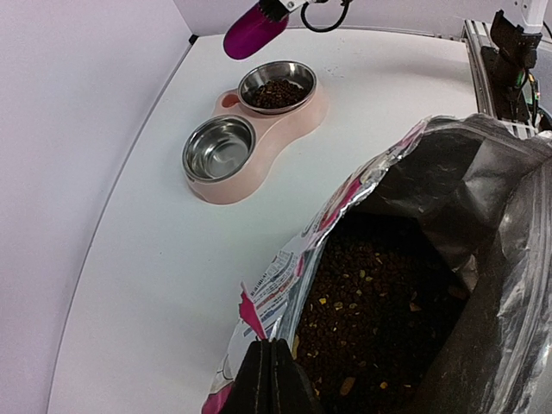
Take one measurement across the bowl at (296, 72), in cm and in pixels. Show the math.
Physical span ≈ 13.6 cm
Edge pixels: (238, 87), (315, 87)
Span in pixels = 315 - 238 = 77 px
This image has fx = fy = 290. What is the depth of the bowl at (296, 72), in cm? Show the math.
Distance = focal length * physical span / span in pixels = 290 * 13.6 / 77 = 51.2 cm
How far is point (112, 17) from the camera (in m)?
0.503
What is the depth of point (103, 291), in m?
0.492
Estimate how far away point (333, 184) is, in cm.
45.0
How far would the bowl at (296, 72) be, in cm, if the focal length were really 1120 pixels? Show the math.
Distance = focal length * physical span / span in pixels = 1120 * 13.6 / 77 = 197.8 cm
